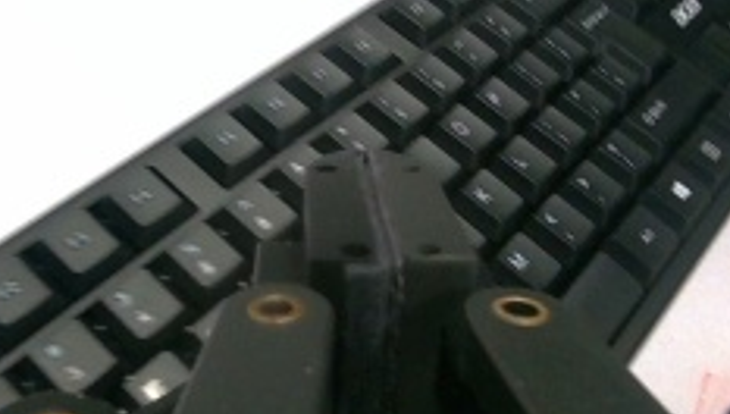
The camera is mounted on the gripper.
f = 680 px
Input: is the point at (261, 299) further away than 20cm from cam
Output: no
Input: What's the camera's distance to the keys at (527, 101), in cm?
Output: 21.6cm
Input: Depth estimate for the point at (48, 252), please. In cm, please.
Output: 14.9cm
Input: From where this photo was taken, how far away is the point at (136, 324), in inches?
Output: 5.6in
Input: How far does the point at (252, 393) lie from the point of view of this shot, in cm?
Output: 6.4cm
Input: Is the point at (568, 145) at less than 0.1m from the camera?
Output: no
